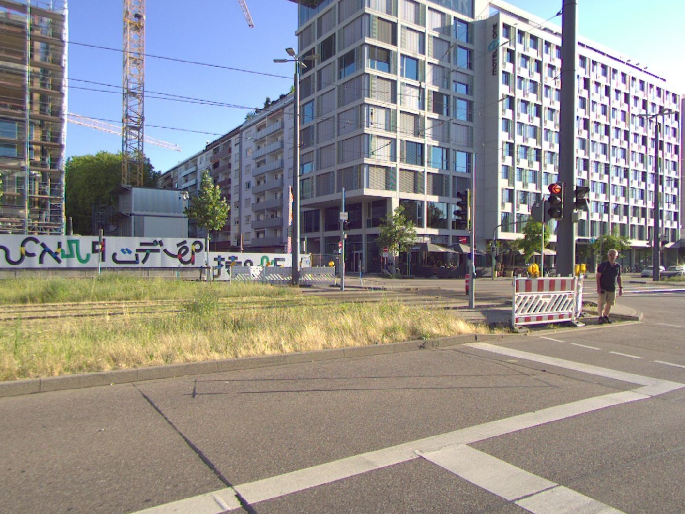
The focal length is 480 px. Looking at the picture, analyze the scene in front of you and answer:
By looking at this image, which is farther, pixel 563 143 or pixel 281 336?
pixel 563 143

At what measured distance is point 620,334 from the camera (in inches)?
382

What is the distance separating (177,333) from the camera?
759cm

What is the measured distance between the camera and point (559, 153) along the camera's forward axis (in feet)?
38.6

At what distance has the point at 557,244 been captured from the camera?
38.7 ft

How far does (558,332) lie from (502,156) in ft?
182

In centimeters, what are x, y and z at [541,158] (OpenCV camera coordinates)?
(2643, -1273, 6640)

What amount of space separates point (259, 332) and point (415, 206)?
164ft

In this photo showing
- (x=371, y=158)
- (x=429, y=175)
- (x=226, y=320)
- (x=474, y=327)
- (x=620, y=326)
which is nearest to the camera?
(x=226, y=320)

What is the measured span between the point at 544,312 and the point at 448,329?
10.4 feet

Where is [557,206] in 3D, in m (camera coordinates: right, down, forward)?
(5.03, -1.15, 11.71)

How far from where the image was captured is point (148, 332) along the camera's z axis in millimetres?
7733

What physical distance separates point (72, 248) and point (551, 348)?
30.4 m

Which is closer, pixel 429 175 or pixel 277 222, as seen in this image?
pixel 429 175

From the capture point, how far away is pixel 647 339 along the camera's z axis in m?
9.31

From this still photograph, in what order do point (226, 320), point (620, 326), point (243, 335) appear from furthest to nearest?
point (620, 326), point (226, 320), point (243, 335)

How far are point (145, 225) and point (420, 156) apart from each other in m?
31.6

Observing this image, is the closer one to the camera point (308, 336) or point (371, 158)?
point (308, 336)

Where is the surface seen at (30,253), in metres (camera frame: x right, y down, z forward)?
(-19.88, -0.24, 28.72)

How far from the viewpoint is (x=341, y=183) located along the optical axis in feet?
176

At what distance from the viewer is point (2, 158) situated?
3528 centimetres

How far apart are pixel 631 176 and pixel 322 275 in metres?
74.1

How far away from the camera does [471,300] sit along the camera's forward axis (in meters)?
16.0
